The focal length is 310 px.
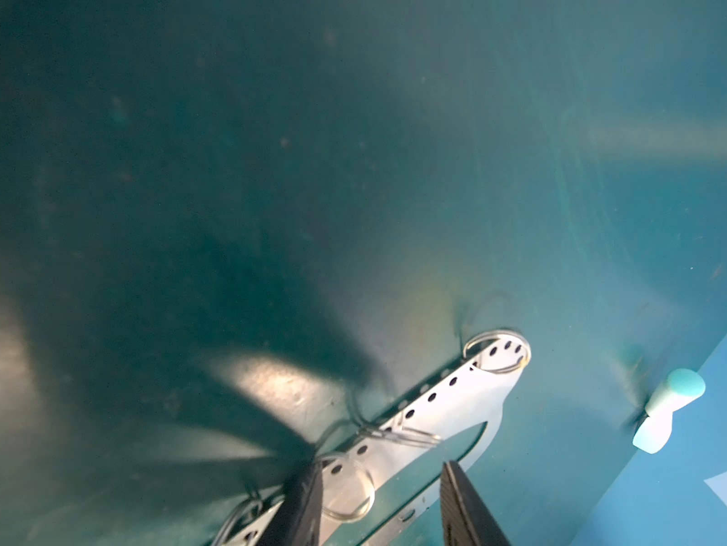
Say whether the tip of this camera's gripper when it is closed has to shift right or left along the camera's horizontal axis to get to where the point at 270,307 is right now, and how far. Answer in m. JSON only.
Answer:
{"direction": "left", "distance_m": 0.025}

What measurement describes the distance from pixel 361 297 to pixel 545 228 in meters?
0.072

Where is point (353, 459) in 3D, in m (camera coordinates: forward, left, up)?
(0.100, 0.003, -0.060)

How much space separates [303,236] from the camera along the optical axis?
65 millimetres

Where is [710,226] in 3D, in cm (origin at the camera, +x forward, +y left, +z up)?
(18.8, -22.4, 2.8)

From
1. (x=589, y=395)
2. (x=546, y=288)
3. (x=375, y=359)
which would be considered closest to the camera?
(x=375, y=359)

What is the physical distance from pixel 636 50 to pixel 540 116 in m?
0.041

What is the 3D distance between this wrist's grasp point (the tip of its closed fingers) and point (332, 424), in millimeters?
21

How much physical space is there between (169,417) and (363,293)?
5.0 cm

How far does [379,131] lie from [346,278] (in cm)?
3.1

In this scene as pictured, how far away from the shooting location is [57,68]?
1.70 inches

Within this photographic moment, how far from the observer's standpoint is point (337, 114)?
0.060 metres

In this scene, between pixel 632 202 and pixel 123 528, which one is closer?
pixel 123 528

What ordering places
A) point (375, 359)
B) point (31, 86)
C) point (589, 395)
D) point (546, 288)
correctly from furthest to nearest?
point (589, 395)
point (546, 288)
point (375, 359)
point (31, 86)

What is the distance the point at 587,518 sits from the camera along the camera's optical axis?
1.515 ft

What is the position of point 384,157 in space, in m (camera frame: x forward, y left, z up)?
(0.068, -0.005, 0.023)

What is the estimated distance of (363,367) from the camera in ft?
0.285

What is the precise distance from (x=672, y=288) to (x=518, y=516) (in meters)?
0.206

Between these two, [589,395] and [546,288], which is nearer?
[546,288]

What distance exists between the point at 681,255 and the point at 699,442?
45.9 cm

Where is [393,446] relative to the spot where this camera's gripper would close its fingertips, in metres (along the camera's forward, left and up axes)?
(0.019, -0.007, -0.001)

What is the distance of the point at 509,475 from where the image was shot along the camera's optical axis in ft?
0.613

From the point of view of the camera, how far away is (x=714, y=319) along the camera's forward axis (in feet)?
1.030

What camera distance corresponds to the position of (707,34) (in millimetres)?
107

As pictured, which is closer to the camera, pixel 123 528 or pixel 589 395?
pixel 123 528

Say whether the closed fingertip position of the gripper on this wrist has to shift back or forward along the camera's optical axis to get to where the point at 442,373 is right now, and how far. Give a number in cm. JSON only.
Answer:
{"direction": "forward", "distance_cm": 1.9}

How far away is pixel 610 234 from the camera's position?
12.8 centimetres
